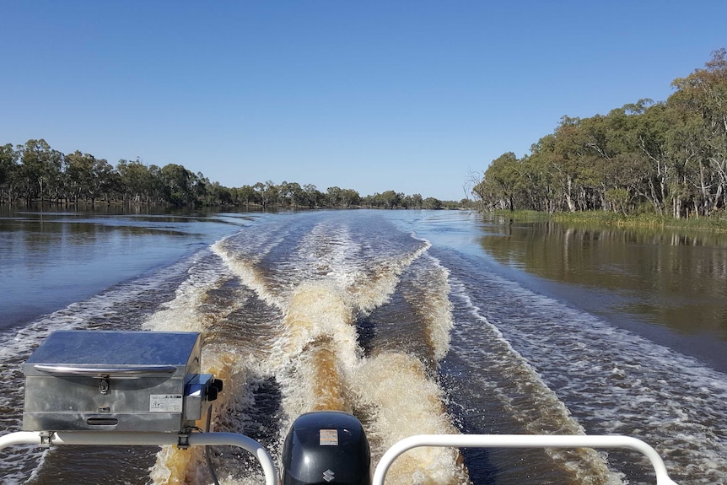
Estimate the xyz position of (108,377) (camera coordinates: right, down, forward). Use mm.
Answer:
(-1054, 557, 2223)

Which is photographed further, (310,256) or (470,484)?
(310,256)

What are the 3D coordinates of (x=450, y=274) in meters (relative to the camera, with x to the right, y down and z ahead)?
(2.69, 0.99, 16.59)

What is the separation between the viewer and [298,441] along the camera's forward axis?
2551 mm

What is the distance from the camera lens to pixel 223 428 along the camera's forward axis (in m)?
5.31

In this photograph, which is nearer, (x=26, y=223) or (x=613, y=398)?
(x=613, y=398)

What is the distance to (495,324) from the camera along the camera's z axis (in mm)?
10328

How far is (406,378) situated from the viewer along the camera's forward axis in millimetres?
6680

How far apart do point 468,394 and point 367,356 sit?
171 centimetres

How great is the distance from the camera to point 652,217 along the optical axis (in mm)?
45531

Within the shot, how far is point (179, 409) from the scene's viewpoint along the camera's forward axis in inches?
89.2

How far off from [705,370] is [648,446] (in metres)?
6.73

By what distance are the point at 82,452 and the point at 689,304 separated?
12.8 meters

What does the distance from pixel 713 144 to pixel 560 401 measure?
38978 mm

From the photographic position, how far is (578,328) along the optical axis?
10.2 m

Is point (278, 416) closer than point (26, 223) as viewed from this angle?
Yes

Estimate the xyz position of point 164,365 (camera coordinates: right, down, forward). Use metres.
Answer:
(-0.84, 0.52, 2.27)

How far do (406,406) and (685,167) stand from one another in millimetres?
45035

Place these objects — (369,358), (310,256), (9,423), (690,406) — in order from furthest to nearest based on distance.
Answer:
(310,256) → (369,358) → (690,406) → (9,423)

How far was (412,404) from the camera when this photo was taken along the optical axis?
5.83 meters

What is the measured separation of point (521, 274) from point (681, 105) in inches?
1419

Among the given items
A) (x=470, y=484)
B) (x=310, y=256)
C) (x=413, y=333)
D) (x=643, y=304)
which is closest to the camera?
(x=470, y=484)

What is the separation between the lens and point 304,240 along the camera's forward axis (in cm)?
2567
